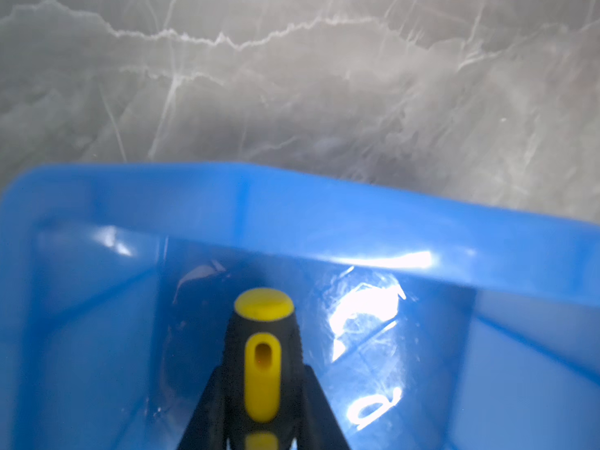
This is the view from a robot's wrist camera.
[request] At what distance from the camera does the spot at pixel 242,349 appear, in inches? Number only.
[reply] 2.7
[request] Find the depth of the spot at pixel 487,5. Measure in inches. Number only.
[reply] 4.2
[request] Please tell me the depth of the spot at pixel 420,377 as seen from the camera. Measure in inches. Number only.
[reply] 4.4
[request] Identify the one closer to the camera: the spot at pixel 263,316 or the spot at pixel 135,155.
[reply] spot at pixel 263,316
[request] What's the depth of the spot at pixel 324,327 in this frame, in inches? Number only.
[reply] 4.2
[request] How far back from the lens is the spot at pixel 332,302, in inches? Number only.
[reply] 4.2
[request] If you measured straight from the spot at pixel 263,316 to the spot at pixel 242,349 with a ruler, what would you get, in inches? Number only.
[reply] 0.4
